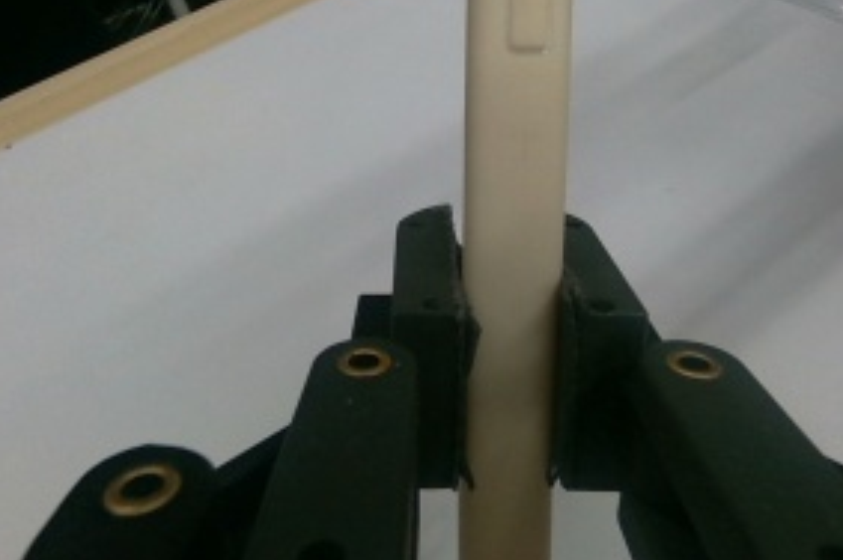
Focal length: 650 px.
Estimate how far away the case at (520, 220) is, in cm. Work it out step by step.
Physical size: about 1.2 cm
Edges: (465, 219), (560, 221)
Apparent size = sqrt((560 - 465)^2 + (221 - 219)^2) = 95 px
Distance = focal length * physical size / apparent size = 650 * 1.2 / 95 = 8.2 cm
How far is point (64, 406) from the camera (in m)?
0.23
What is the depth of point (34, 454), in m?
0.22
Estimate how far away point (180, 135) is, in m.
0.33
